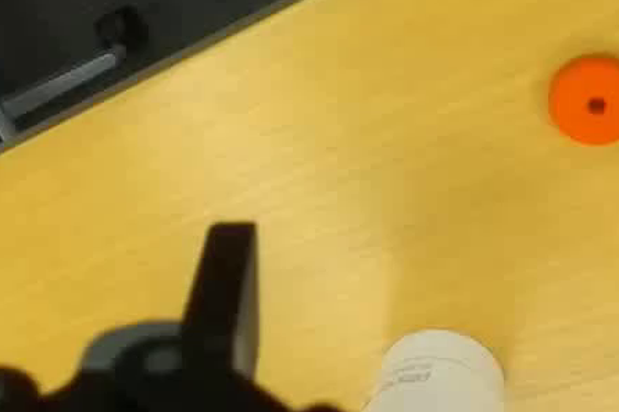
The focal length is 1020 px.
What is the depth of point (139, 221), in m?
0.495
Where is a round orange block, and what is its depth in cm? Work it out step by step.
Position in the image: (593, 95)
Edges: (596, 56), (596, 144)
Apparent span = 144 - 56 = 88 px
Actual span ≈ 3.7 cm
Depth = focal length * actual span / apparent span = 1020 * 3.7 / 88 = 42.9 cm
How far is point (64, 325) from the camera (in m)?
0.533
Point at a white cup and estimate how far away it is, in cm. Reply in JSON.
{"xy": [432, 409], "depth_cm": 42.1}
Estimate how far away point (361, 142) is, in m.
0.450
